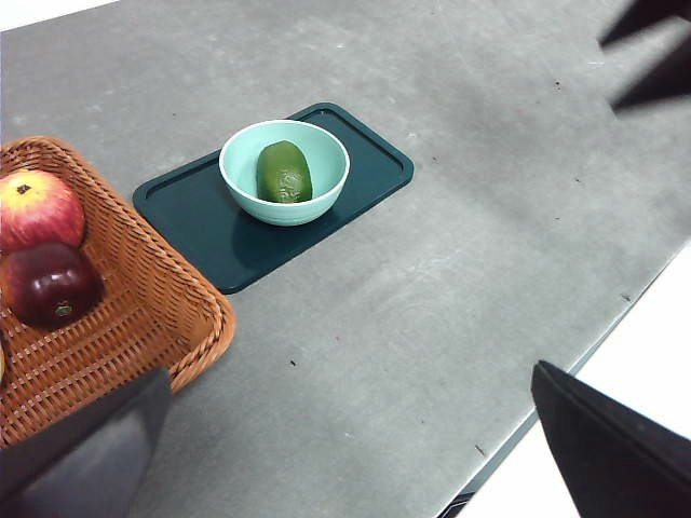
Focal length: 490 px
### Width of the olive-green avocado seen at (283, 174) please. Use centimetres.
5.1 centimetres

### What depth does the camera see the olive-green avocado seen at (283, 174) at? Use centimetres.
46.0 centimetres

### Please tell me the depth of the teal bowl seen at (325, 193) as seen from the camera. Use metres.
0.446 metres

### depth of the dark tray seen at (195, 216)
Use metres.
0.481 metres

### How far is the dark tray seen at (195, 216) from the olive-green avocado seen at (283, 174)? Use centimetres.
9.9 centimetres

